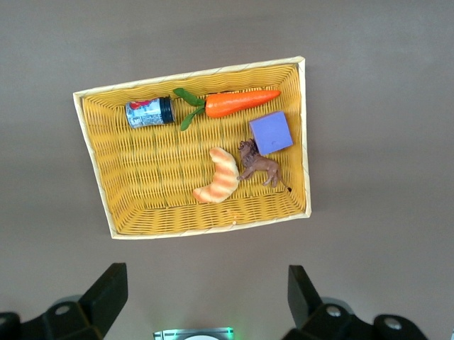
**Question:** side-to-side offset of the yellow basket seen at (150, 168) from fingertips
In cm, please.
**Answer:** Left: 14.2 centimeters

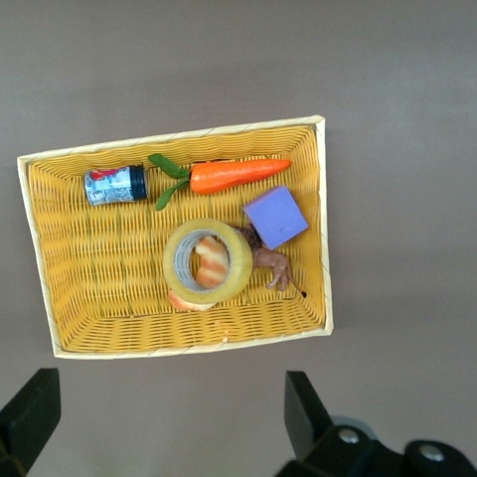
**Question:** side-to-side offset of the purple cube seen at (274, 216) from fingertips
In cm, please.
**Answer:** Right: 10.9 centimeters

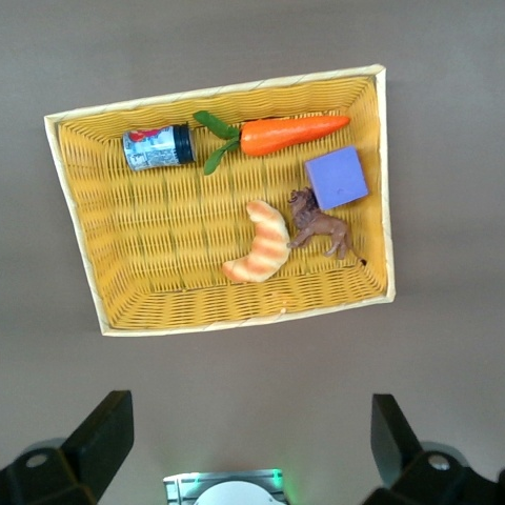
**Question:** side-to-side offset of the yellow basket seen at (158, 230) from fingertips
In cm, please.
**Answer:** Left: 15.6 centimeters

